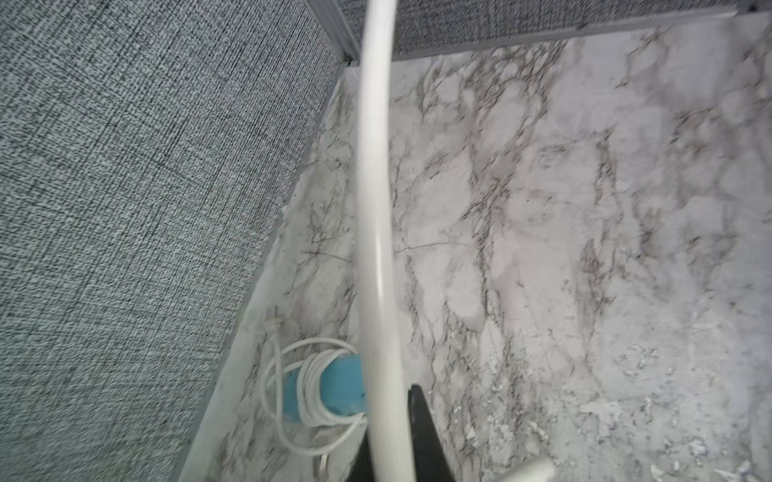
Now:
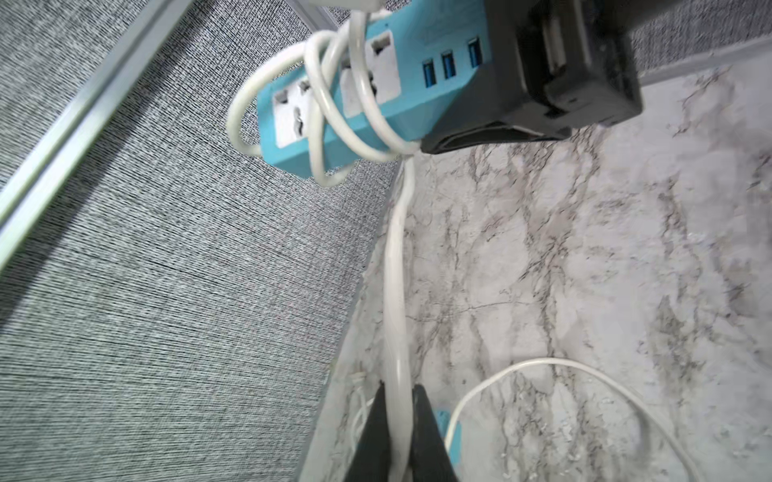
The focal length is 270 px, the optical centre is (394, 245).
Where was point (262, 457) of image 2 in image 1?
[140, 421]
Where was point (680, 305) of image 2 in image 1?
[602, 247]
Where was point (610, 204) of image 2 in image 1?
[553, 149]
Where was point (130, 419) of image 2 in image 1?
out of view
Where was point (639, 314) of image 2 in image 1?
[567, 255]
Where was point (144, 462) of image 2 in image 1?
out of view
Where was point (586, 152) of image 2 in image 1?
[537, 93]
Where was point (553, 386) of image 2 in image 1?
[484, 323]
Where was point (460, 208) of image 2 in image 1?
[403, 140]
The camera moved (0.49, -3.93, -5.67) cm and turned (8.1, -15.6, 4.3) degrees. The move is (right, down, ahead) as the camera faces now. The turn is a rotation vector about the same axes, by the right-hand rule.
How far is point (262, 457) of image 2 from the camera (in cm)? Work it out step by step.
Same point in image 1: (140, 421)
Lens distortion: small, but non-square pixels can throw off triangulation
Depth: about 49.4 cm
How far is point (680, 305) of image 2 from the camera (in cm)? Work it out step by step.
Same point in image 1: (602, 247)
Lens distortion: small
With the camera's turn undone = (602, 247) rotated by (-8.1, 15.6, -4.3) degrees = (759, 268)
Disparity in x = 759 - 680 = 79 px
Pixels from centre = 759 - 394 = 365 px
Depth = (focal length * move right - pixels from centre * move ahead) / disparity = (270 * 0.49 - 365 * (-5.67)) / 79 = (132.3 - (-2069.55)) / 79 = 2201.85 / 79 = 27.9 cm
